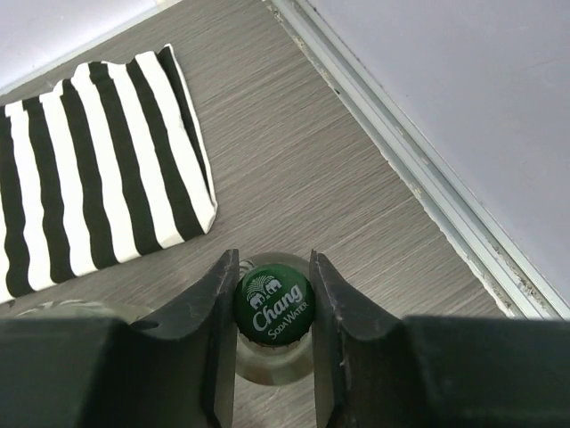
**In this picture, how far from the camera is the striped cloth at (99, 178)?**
Roughly 12.4 inches

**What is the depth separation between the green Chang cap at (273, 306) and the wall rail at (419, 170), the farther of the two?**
Roughly 8.1 inches

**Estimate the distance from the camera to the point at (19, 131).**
Roughly 13.4 inches

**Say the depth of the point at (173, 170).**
Roughly 12.0 inches

